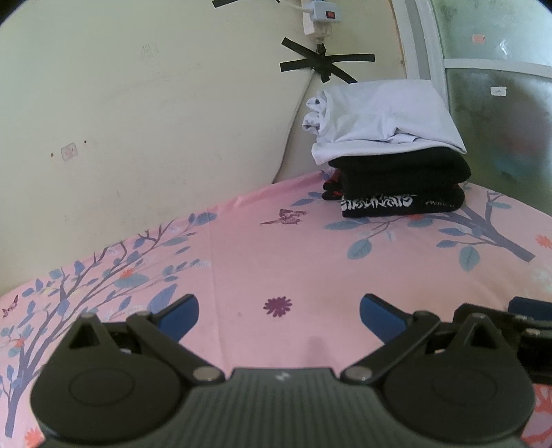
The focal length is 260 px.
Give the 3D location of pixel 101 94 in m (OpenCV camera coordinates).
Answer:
(-0.310, -0.249, 0.313)

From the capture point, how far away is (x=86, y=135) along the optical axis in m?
0.332

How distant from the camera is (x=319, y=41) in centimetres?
40.0

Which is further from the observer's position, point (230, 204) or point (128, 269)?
point (230, 204)

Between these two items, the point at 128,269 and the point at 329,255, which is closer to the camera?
the point at 329,255

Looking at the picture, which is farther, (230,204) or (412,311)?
(230,204)

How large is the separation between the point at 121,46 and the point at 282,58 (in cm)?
30.3

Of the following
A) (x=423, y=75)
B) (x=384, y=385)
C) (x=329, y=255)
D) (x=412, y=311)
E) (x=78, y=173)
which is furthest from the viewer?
(x=423, y=75)

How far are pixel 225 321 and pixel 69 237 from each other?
0.409 m

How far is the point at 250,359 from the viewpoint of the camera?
0.184 m

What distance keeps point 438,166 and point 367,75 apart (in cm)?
33.1

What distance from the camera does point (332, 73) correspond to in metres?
0.446

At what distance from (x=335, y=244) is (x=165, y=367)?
0.268m

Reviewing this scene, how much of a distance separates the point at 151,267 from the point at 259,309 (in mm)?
210

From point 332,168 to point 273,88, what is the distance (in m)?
0.201

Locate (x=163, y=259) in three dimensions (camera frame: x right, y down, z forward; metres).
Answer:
(-0.179, 0.031, 0.365)

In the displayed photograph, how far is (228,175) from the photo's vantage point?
468 mm

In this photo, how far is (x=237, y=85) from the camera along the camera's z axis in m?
0.402

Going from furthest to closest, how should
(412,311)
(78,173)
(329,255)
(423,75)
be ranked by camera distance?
(423,75), (78,173), (329,255), (412,311)

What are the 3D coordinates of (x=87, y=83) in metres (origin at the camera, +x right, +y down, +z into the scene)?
(-0.337, -0.270, 0.291)

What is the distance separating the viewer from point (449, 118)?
27.9 cm

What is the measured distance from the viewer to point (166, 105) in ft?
1.219

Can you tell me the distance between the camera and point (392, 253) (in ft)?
0.881
